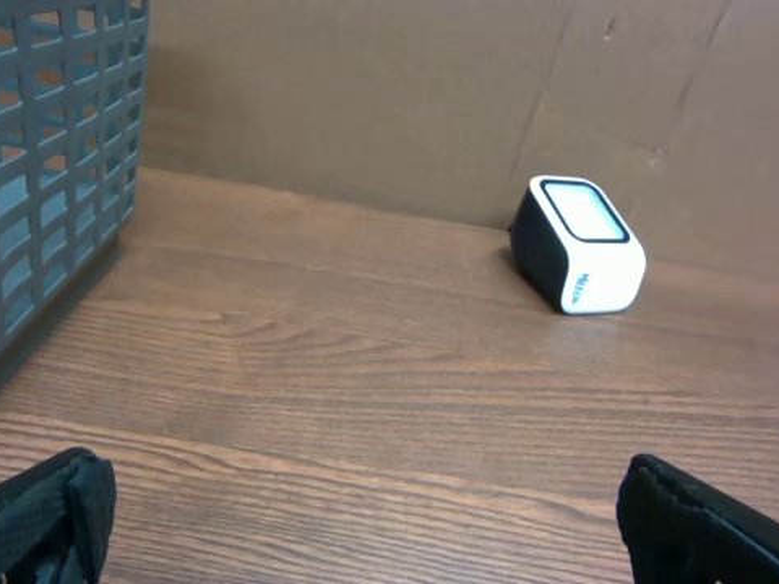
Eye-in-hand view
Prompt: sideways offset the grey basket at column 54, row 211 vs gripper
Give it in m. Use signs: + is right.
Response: -0.172

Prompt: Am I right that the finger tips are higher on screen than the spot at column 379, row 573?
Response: yes

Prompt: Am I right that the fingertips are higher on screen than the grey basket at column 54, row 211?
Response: no

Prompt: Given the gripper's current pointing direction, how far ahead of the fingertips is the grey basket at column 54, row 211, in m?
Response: 0.216

